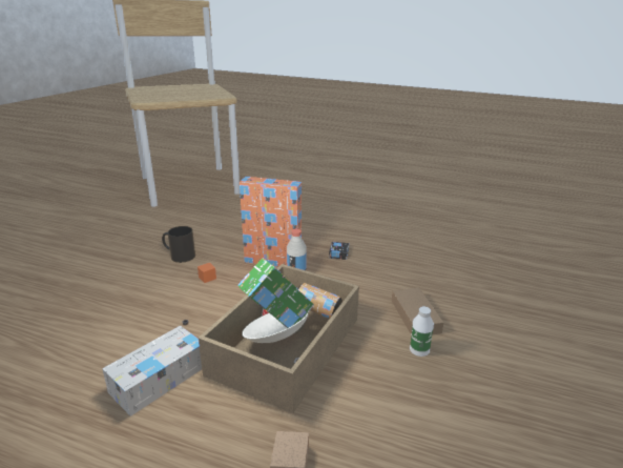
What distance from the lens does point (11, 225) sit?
191.3 cm

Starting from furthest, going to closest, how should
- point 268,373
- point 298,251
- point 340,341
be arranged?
1. point 298,251
2. point 340,341
3. point 268,373

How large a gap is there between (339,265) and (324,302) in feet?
1.313

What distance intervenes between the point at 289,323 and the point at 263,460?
0.317 m

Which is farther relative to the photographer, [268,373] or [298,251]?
[298,251]

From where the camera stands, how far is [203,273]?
1520 mm

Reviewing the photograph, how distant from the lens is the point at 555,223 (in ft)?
6.374

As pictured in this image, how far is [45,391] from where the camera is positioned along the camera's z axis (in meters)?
1.136

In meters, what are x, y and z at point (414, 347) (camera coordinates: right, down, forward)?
(0.279, 0.306, 1.218)

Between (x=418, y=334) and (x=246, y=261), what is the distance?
0.712m

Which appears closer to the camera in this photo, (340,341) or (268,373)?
(268,373)

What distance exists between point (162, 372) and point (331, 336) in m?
0.411

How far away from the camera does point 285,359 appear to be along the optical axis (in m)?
1.215

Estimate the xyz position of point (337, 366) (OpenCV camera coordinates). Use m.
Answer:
(0.070, 0.344, 1.192)

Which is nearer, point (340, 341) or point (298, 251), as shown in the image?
point (340, 341)

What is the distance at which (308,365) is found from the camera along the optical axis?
1.083 metres

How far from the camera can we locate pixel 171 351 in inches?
44.81

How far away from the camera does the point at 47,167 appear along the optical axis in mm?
2532

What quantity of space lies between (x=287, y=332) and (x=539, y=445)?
2.017 ft

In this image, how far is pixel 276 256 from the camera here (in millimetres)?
1611

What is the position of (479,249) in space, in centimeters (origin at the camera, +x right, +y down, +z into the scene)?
(65.9, 6.3, 173.4)

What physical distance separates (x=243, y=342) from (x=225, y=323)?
114 mm

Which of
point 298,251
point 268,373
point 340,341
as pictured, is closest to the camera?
point 268,373
